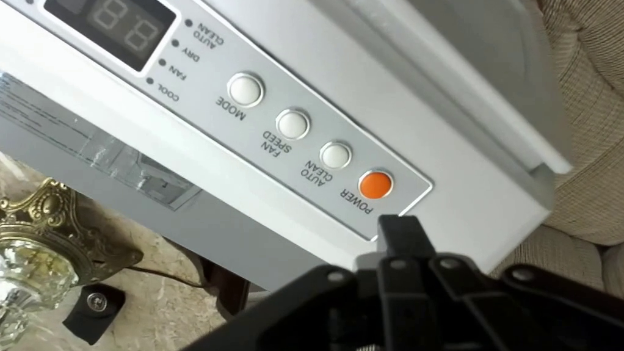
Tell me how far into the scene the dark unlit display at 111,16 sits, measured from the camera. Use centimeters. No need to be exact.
18 cm
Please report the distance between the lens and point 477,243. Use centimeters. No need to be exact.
25 cm
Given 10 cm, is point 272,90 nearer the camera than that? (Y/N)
N
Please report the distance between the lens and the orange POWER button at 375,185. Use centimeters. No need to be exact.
23 cm
